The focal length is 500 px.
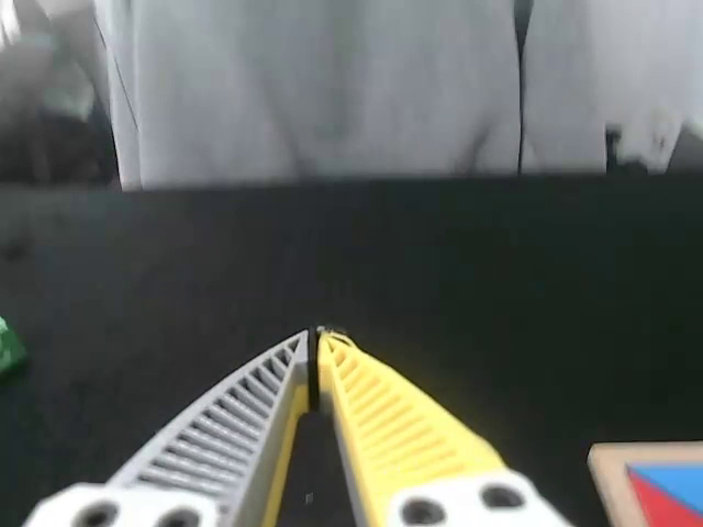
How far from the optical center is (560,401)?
259 mm

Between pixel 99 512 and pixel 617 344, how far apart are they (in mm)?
284

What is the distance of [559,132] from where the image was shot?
640 millimetres

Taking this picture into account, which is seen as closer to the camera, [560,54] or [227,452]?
[227,452]

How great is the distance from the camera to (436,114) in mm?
600

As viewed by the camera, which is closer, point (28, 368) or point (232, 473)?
point (232, 473)

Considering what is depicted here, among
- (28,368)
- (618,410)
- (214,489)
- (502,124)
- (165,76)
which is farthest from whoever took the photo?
(502,124)

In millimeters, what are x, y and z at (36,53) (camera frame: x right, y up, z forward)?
(-839, 565, 1387)

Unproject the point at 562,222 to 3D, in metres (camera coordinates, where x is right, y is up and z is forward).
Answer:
(0.165, 0.026, 0.371)

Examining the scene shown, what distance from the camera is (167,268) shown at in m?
0.388

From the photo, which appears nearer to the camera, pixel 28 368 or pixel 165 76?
pixel 28 368

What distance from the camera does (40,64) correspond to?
139.5 cm

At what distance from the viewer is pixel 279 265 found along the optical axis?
0.377 m

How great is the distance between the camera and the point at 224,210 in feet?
1.464

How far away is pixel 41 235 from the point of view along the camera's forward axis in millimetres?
449

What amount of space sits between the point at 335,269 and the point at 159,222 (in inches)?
6.98

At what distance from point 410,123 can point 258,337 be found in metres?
0.376

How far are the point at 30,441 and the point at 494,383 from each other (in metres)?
0.257

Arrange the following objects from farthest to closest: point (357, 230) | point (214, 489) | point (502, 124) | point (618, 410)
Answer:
1. point (502, 124)
2. point (357, 230)
3. point (618, 410)
4. point (214, 489)

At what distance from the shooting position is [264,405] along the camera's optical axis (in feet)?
0.323

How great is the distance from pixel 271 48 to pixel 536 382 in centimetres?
42.4

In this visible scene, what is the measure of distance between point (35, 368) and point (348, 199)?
263 millimetres

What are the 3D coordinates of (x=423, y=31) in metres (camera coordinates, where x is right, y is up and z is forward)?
(0.092, 0.246, 0.548)
